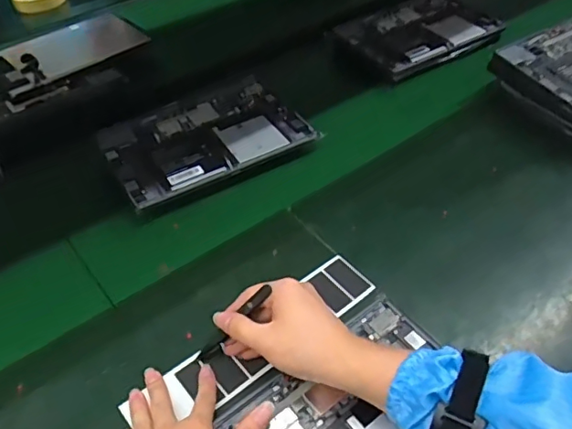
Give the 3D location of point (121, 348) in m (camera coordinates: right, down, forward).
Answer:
(-0.159, 0.129, 0.506)

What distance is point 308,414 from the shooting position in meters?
0.45

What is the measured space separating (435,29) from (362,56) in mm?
147

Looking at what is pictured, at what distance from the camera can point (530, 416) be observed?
33.6 cm

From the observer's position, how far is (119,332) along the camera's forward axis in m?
0.52

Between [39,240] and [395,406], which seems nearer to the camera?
[395,406]

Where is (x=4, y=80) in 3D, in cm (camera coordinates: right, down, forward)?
(-40.7, -19.2, 78.4)

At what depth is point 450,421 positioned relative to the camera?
1.206 feet

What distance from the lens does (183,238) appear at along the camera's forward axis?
623mm

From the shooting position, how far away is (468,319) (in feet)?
1.73

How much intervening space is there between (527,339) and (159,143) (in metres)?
0.49

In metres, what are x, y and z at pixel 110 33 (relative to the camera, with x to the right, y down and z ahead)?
(-0.504, -0.518, 1.557)

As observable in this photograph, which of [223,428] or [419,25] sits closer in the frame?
[223,428]

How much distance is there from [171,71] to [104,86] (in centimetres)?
14.1

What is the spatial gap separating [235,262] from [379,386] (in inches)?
8.94

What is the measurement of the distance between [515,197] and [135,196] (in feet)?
1.52

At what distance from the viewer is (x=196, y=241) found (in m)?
0.62

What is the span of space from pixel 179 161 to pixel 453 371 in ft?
1.39

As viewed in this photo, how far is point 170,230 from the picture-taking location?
0.62 meters

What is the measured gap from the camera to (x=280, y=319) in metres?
0.43

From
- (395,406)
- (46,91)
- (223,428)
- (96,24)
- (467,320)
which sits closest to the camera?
(395,406)

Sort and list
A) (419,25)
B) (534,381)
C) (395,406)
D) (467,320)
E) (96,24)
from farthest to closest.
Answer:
(96,24) > (419,25) > (467,320) > (395,406) > (534,381)

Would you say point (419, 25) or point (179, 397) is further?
point (419, 25)
